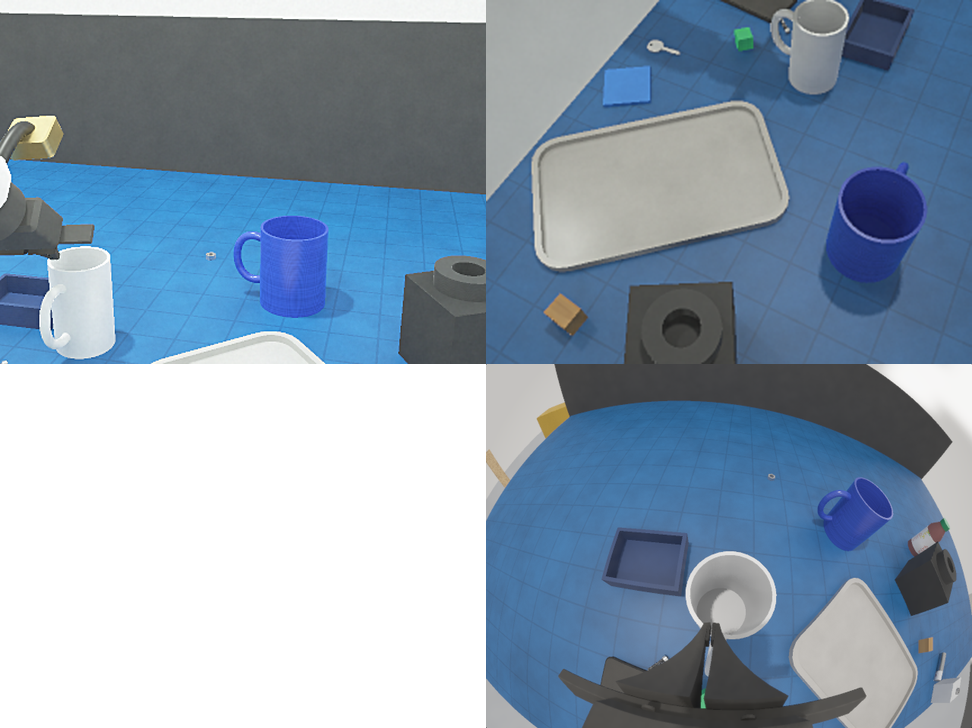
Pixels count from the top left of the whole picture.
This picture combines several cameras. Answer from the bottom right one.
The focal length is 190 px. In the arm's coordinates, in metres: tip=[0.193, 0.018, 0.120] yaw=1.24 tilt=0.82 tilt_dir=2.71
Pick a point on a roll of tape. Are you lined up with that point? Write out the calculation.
Roll of tape: pixel (940, 566)
Going straight down, the gripper lands at: (708, 631)
Error right in the image ≈ 0.381 m
Error up in the image ≈ 0.052 m
Image right, in the arm's axes = (cos(yaw), sin(yaw)) = (cos(1.24), sin(1.24)) = (0.325, 0.946)
Image up, in the arm's axes = (-sin(yaw), cos(yaw)) = (-0.946, 0.325)
Move = error right × image right + error up × image up = 0.381 × (0.325, 0.946) + 0.052 × (-0.946, 0.325) = (0.075, 0.377) m
Goal = tip + move = (0.193, 0.018) + (0.075, 0.377) = (0.268, 0.395) m
Length of the move = √(0.075² + 0.377²) = 0.384 m
Lined up (within 0.02 m)? 0.384 ≥ 0.02, so no
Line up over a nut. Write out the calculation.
Nut: pixel (771, 477)
Going straight down, the gripper lands at: (708, 631)
Error right in the image ≈ 0.096 m
Error up in the image ≈ 0.265 m
Image right, in the arm's axes = (cos(yaw), sin(yaw)) = (cos(1.24), sin(1.24)) = (0.325, 0.946)
Image up, in the arm's axes = (-sin(yaw), cos(yaw)) = (-0.946, 0.325)
Move = error right × image right + error up × image up = 0.096 × (0.325, 0.946) + 0.265 × (-0.946, 0.325) = (-0.219, 0.177) m
Goal = tip + move = (0.193, 0.018) + (-0.219, 0.177) = (-0.026, 0.195) m
Length of the move = √((-0.219)² + 0.177²) = 0.282 m
Lined up before the move (within 0.02 m)? 0.282 ≥ 0.02, so no
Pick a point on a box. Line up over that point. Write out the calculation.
Box: pixel (924, 583)
Going straight down, the gripper lands at: (708, 631)
Error right in the image ≈ 0.369 m
Error up in the image ≈ 0.037 m
Image right, in the arm's axes = (cos(yaw), sin(yaw)) = (cos(1.24), sin(1.24)) = (0.325, 0.946)
Image up, in the arm's axes = (-sin(yaw), cos(yaw)) = (-0.946, 0.325)
Move = error right × image right + error up × image up = 0.369 × (0.325, 0.946) + 0.037 × (-0.946, 0.325) = (0.085, 0.361) m
Goal = tip + move = (0.193, 0.018) + (0.085, 0.361) = (0.278, 0.379) m
Length of the move = √(0.085² + 0.361²) = 0.371 m
Lined up before the move (within 0.02 m)? 0.371 ≥ 0.02, so no
